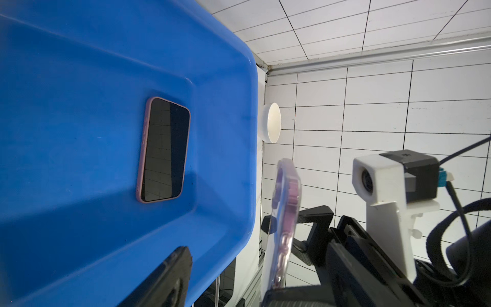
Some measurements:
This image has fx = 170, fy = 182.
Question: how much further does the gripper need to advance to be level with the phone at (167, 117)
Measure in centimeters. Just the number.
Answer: 21.2

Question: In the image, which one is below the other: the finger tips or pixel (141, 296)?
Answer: pixel (141, 296)

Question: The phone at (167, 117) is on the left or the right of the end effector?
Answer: left

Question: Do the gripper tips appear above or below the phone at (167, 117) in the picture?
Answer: below

